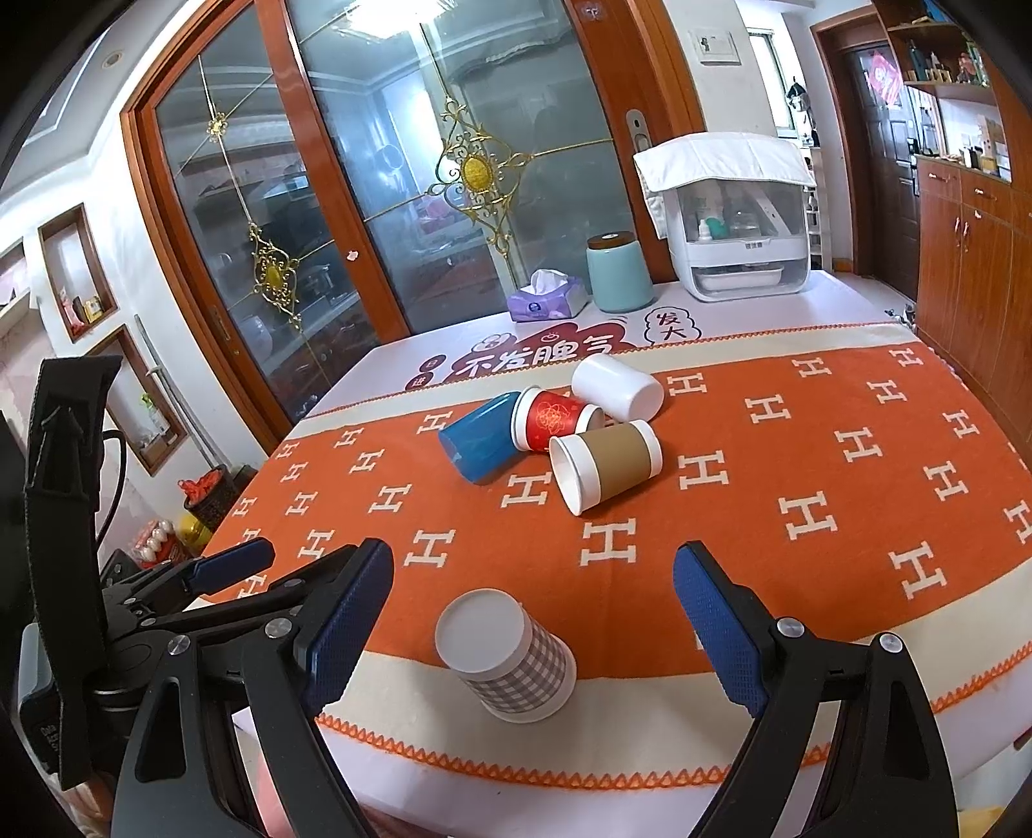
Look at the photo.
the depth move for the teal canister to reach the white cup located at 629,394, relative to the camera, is closer
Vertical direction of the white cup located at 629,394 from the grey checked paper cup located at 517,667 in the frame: up
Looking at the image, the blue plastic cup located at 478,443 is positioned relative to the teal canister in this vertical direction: down.
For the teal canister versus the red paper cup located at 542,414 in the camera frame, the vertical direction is up.
